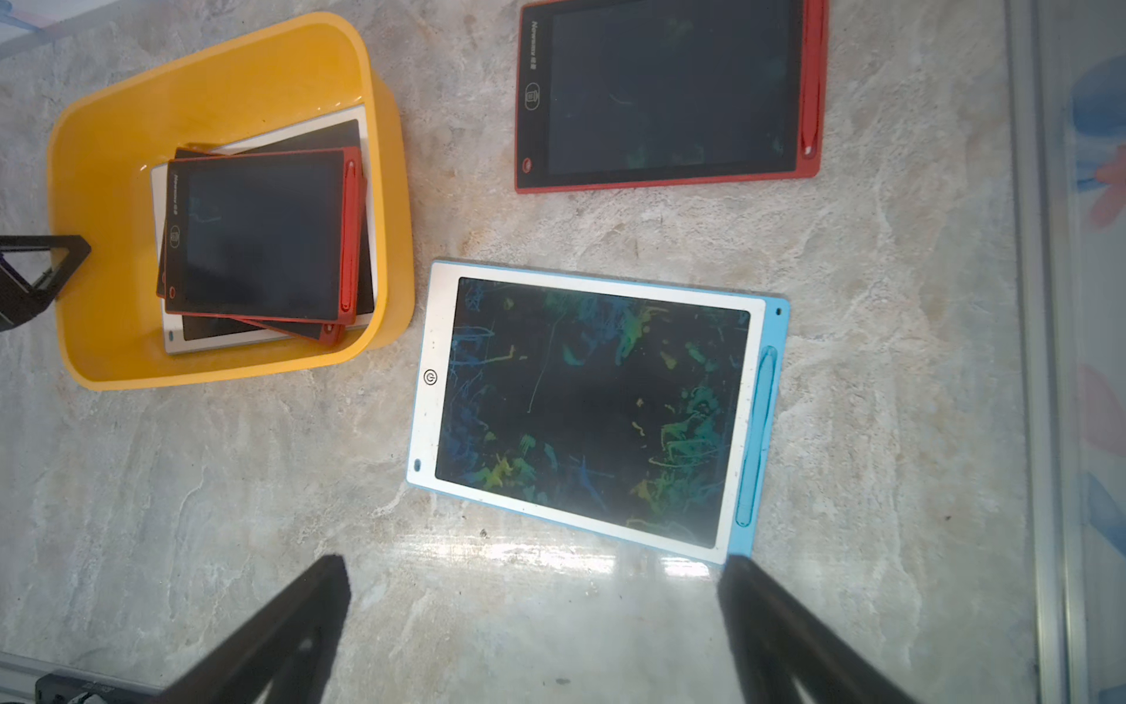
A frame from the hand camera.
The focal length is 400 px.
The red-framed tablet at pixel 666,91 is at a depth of 0.296 m.
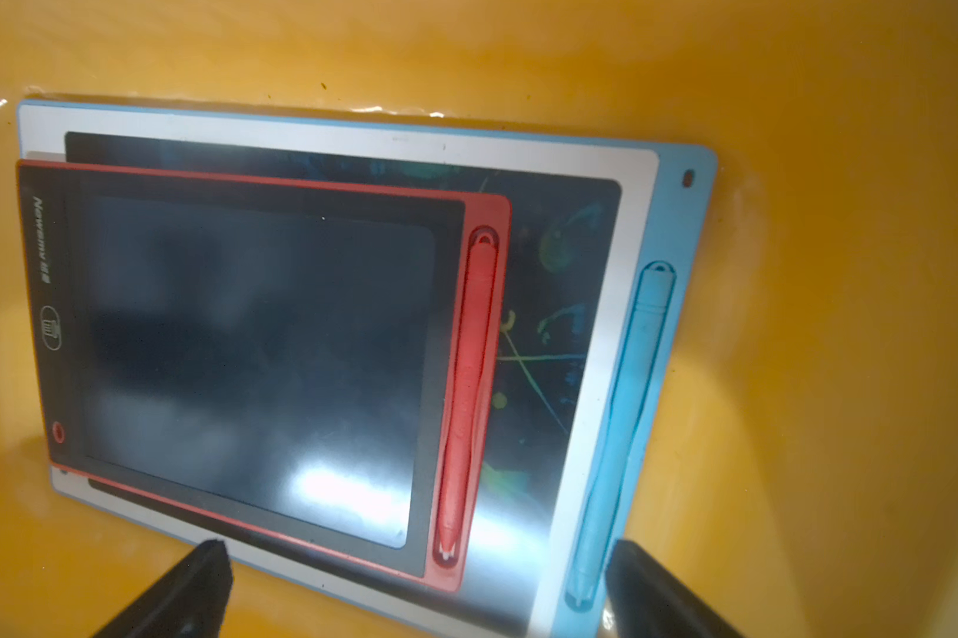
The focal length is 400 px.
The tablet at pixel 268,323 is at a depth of 0.145 m.
